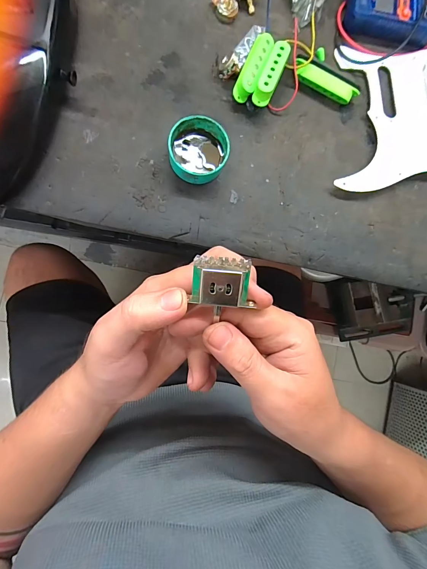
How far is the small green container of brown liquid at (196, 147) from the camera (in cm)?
30.8
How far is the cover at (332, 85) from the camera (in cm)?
33.1
